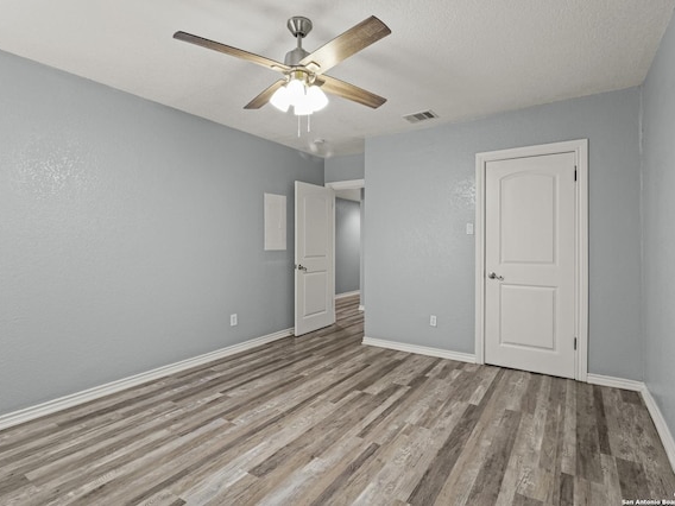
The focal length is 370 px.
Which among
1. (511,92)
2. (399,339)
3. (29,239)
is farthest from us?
(399,339)

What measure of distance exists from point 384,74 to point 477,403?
2.66 meters

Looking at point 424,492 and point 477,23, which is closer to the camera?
point 424,492

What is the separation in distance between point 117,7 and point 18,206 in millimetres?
1543

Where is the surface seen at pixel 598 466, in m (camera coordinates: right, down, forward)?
(1.44, 1.17, 1.99)

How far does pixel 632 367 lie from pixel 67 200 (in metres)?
4.77

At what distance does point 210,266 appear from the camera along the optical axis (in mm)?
3947

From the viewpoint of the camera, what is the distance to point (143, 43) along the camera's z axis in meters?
2.43

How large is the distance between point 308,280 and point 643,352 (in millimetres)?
3624

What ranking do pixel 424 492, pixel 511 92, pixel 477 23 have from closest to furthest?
1. pixel 424 492
2. pixel 477 23
3. pixel 511 92

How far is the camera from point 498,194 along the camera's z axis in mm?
3647

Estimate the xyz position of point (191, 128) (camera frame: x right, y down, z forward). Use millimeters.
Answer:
(-1481, -1265, 3746)

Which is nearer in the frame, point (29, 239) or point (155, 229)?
point (29, 239)

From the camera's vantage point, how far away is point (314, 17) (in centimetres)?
212

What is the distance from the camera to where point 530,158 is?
3.48 m

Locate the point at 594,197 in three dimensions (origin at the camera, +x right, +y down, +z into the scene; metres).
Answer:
(2.27, -0.49, 3.18)

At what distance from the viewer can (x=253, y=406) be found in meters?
2.80

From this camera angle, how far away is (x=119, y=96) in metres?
3.15

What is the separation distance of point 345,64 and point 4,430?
3.45 m

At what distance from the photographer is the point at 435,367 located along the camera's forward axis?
3.66 meters

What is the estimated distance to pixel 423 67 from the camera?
2.71 meters

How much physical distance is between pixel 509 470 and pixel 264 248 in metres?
3.44
